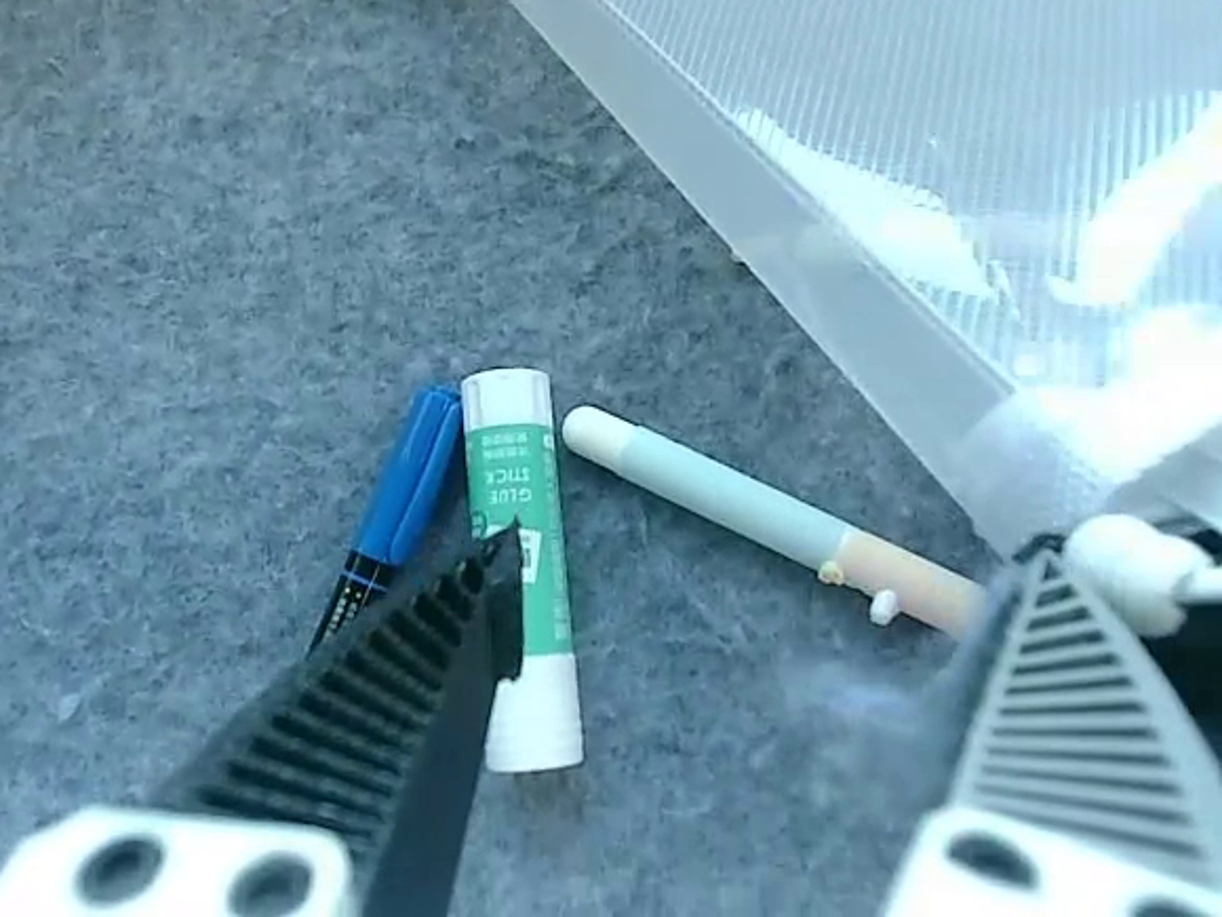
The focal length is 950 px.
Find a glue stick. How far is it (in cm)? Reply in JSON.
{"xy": [508, 401], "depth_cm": 20.3}
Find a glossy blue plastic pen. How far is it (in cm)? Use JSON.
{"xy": [405, 496], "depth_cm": 20.7}
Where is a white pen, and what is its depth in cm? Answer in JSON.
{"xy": [896, 578], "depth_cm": 19.9}
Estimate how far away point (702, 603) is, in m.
0.212
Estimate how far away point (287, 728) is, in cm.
9.4
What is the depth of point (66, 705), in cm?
20.2
